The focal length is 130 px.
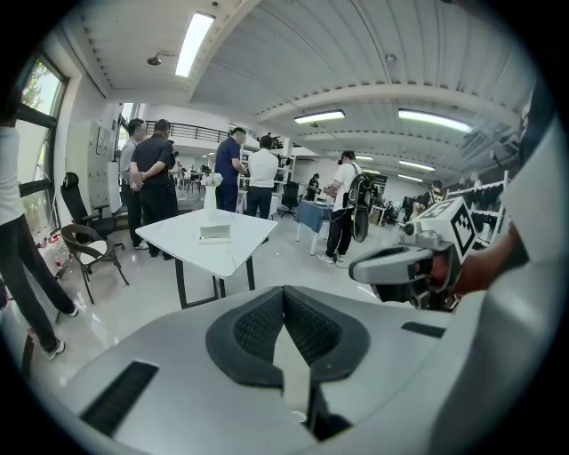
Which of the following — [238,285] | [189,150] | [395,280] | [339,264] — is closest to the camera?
[395,280]

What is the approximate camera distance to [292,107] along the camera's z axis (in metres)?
2.453

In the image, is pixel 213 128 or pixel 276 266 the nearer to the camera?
pixel 276 266

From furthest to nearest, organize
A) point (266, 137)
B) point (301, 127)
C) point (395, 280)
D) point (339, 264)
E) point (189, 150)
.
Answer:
1. point (189, 150)
2. point (301, 127)
3. point (339, 264)
4. point (266, 137)
5. point (395, 280)

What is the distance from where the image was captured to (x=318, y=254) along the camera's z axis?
2.177 meters

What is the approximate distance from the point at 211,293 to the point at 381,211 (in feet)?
21.099

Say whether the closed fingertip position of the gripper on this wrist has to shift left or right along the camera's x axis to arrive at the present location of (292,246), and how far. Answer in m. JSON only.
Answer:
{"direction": "right", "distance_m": 0.180}

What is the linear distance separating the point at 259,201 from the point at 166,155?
1326 millimetres

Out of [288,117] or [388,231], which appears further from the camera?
[388,231]

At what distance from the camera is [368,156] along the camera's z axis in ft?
14.952

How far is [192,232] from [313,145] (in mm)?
5666

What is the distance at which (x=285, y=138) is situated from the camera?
4450 millimetres

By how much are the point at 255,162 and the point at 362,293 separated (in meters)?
2.255

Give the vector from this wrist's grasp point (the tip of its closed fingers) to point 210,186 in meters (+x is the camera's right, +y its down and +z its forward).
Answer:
(-0.525, -0.327, 0.764)

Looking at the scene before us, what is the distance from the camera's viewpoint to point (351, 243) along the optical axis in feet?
9.308

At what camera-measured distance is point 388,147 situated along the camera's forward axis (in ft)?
11.538

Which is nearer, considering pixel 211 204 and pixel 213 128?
pixel 211 204

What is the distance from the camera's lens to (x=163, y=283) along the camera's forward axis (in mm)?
1055

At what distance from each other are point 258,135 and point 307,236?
4.918 m

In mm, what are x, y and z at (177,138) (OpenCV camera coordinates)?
(-5426, -4463, 5133)

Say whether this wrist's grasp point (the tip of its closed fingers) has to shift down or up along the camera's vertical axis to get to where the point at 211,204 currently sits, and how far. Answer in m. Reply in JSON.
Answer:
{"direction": "up", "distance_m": 0.199}

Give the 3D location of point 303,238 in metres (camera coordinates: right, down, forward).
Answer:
(0.442, 0.300, 2.763)

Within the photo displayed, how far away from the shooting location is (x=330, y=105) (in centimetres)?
221.7

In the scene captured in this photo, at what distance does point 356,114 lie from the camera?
7.625ft

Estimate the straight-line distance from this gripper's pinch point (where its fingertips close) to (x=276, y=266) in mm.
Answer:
1739

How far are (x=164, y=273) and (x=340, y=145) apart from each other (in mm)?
6264

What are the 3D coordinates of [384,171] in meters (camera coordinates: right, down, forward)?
(4.542, -2.375, 4.881)
